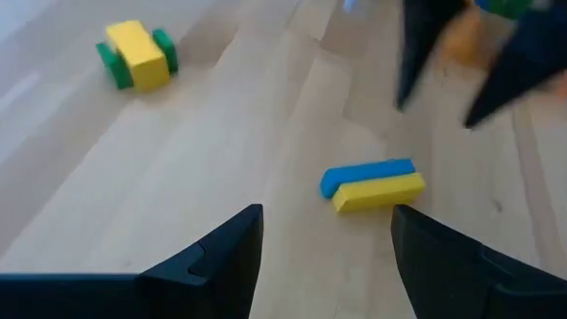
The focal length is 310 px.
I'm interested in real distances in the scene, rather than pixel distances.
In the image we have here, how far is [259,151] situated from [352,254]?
11.4 centimetres

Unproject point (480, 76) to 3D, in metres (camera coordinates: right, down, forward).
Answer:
(0.249, -0.105, 0.385)

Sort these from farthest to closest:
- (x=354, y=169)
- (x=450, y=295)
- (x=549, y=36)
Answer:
(x=354, y=169) > (x=549, y=36) > (x=450, y=295)

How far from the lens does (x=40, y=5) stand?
33.5 cm

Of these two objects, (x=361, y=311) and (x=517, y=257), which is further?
(x=517, y=257)

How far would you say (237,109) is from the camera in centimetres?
29.5

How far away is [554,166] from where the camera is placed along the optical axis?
1.034 ft

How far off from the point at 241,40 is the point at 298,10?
10.4 cm

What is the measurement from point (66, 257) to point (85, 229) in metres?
0.020

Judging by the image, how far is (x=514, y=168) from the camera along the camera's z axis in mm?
306

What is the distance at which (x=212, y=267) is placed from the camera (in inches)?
2.47

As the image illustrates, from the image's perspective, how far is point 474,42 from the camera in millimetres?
372

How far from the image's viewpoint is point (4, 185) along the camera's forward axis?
0.733 ft

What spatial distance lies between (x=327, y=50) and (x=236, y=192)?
21.4 centimetres

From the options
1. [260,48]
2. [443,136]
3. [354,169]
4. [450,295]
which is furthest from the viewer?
[260,48]

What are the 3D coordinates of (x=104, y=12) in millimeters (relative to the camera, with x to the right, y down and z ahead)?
(-196, -161, 345)

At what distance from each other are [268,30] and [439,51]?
8.80 inches

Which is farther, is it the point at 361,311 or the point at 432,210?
the point at 432,210

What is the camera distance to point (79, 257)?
0.204 meters

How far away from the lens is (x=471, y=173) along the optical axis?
0.962 ft

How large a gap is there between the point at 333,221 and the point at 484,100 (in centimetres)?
13.3

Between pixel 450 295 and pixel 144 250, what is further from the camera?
pixel 144 250

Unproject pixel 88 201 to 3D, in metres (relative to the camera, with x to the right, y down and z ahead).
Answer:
(-0.141, 0.030, 0.226)
